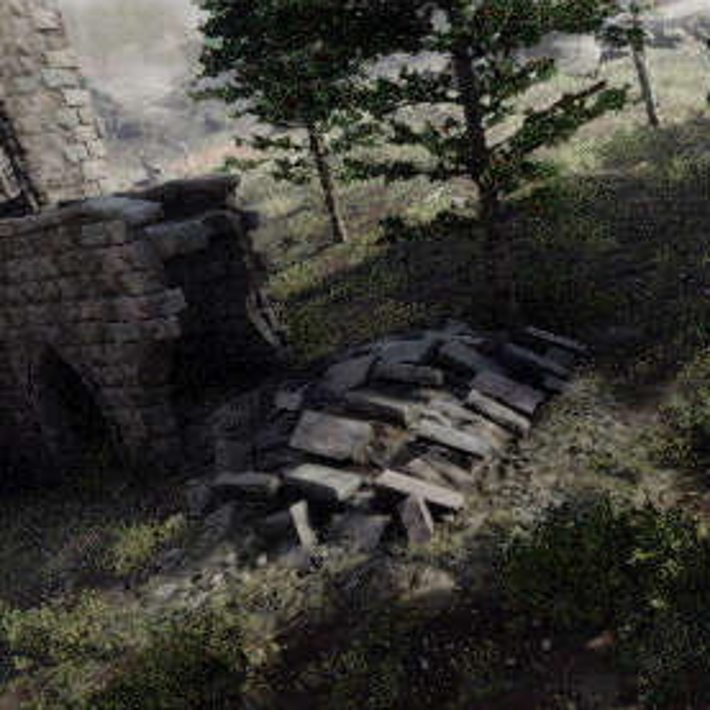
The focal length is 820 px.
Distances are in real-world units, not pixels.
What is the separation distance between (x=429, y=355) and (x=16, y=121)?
10.8 meters

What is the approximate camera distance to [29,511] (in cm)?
1732

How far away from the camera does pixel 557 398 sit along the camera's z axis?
43.2 feet

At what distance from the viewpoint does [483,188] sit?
1362 cm

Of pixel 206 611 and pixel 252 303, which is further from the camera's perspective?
pixel 252 303

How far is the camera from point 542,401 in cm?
1292

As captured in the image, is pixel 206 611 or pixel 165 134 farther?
pixel 165 134

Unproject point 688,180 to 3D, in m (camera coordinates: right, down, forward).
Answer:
(9.29, -4.88, 21.29)

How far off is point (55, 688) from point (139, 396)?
5186 millimetres

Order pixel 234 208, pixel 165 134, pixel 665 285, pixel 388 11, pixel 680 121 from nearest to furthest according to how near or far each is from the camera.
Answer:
1. pixel 388 11
2. pixel 665 285
3. pixel 234 208
4. pixel 680 121
5. pixel 165 134

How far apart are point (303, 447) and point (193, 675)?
3.75m

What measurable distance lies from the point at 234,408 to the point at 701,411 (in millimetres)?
9065

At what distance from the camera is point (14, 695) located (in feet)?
40.2

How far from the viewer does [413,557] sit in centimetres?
1094

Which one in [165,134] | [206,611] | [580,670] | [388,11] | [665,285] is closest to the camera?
[580,670]

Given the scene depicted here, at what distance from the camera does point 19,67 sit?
63.4ft

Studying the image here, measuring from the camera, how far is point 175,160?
51.8m

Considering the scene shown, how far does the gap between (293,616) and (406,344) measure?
5.50 meters

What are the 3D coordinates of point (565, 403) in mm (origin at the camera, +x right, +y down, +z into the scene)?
(3429, 777, 12914)

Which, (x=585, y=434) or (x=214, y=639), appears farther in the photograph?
(x=585, y=434)

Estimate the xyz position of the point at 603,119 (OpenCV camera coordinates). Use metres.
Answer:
(10.01, -9.53, 31.20)

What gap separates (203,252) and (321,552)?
27.2ft

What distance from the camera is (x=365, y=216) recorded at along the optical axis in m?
25.9
